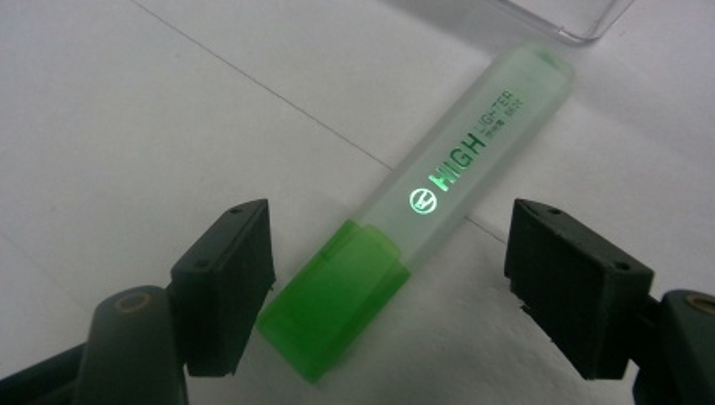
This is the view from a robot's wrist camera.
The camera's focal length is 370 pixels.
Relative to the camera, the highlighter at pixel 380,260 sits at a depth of 9.6 cm.
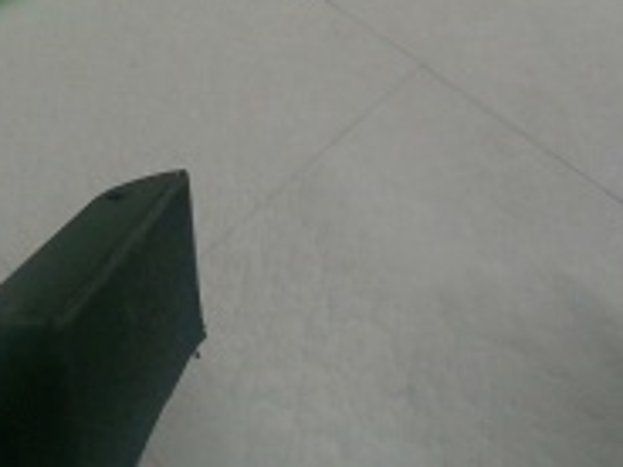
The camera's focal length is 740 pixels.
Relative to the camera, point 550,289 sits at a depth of 13.1 cm.
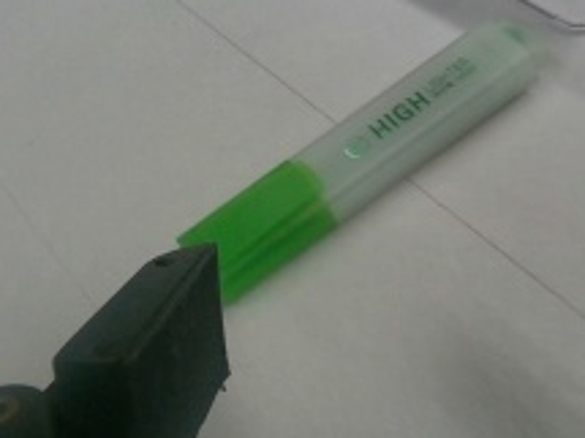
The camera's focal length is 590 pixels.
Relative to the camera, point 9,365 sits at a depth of 17.9 cm.
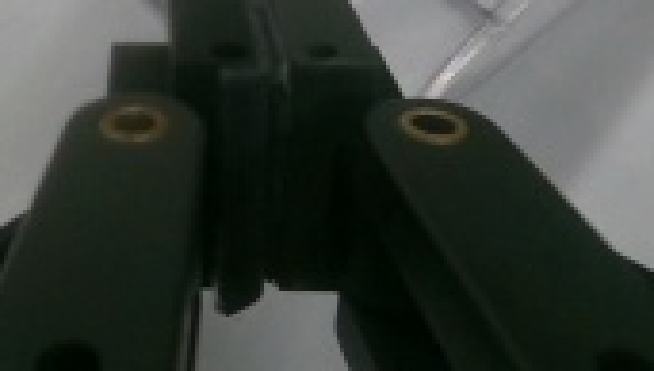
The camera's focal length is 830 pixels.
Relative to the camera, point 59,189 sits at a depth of 6.9 cm.
